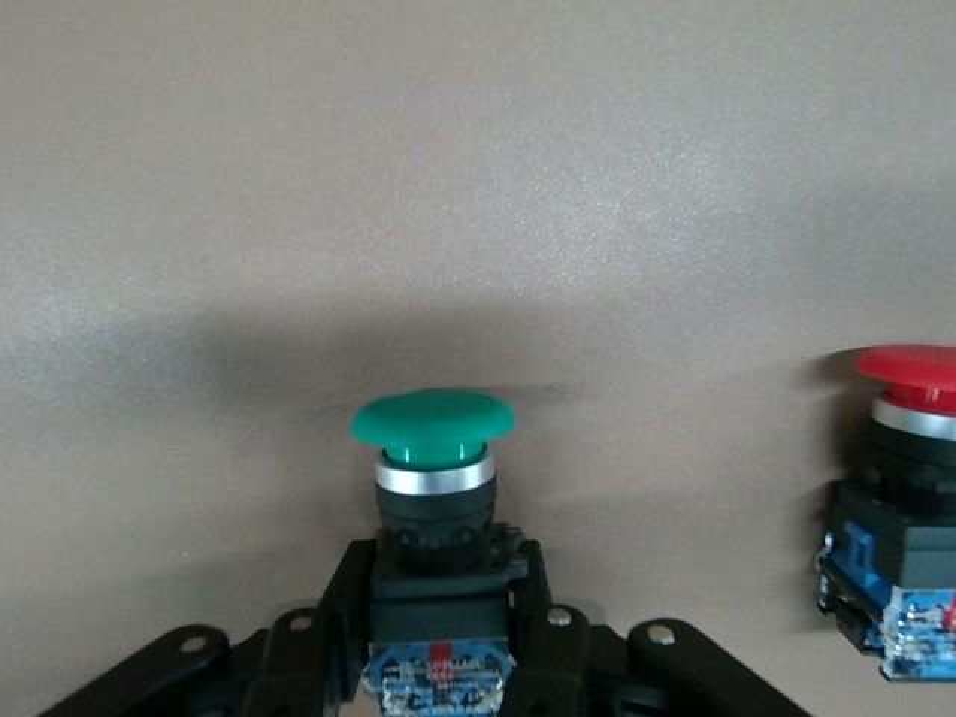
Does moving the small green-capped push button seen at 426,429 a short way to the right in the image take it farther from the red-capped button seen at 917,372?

no

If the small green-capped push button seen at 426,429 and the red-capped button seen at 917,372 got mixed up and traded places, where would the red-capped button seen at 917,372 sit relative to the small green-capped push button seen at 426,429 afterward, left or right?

left

